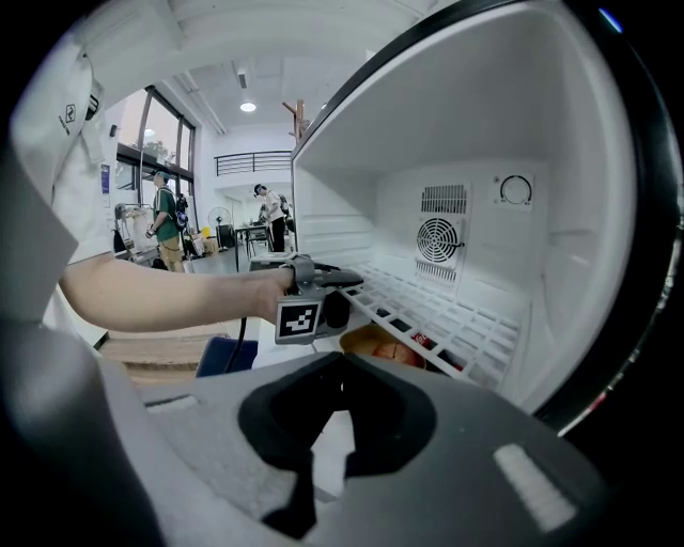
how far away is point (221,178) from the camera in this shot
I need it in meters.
4.515 meters
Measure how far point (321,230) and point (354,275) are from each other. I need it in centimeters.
12.7 centimeters
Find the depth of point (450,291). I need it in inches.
10.5 inches
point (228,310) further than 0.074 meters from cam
yep
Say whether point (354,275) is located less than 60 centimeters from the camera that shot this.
yep
